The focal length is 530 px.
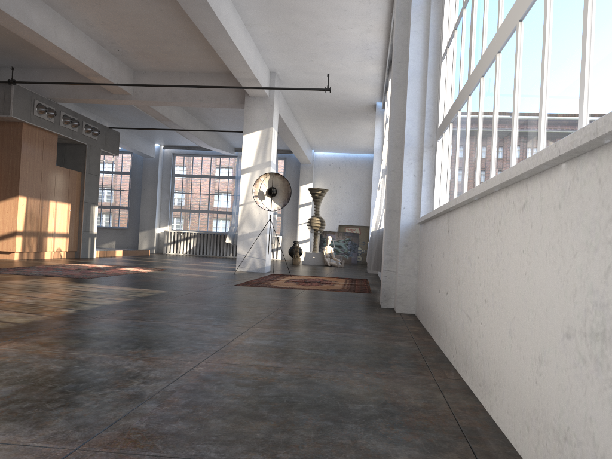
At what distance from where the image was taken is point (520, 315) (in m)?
1.62

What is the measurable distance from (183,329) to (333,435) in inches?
79.2

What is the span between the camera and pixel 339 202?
19273 mm

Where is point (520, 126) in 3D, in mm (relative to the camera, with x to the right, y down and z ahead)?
(775, -462, 2133)

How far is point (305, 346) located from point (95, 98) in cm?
978

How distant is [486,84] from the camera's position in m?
2.82

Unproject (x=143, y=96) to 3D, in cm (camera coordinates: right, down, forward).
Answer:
(-378, -295, 1081)

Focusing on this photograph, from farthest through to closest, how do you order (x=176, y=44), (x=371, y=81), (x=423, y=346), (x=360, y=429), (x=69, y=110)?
(x=69, y=110) → (x=371, y=81) → (x=176, y=44) → (x=423, y=346) → (x=360, y=429)

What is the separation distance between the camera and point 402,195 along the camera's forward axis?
4.90m

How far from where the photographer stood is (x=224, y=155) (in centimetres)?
1956

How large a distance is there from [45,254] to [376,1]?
8720mm

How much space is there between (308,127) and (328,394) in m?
13.7

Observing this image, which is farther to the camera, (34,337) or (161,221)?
(161,221)

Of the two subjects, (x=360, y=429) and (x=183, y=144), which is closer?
(x=360, y=429)

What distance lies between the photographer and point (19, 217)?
34.3 feet

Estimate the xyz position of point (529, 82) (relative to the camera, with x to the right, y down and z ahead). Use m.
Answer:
(0.78, -0.61, 2.05)

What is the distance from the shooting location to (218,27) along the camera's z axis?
7158mm

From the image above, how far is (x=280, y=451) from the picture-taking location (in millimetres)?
1490

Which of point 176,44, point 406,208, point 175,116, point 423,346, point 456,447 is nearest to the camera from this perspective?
point 456,447

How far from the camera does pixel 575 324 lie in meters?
1.20

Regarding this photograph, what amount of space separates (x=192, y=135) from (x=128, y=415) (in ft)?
45.8

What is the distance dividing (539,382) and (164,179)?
19.7 meters

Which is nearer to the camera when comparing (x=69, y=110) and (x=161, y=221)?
(x=69, y=110)
